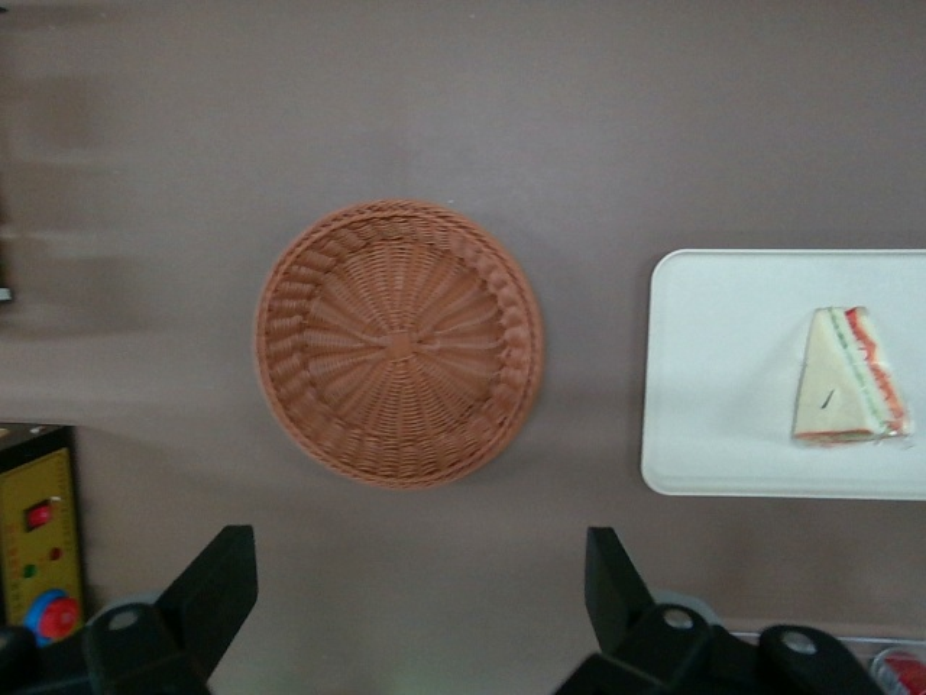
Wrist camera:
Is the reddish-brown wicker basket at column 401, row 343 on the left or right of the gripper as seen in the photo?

left

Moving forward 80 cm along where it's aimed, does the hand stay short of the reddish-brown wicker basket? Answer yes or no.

no

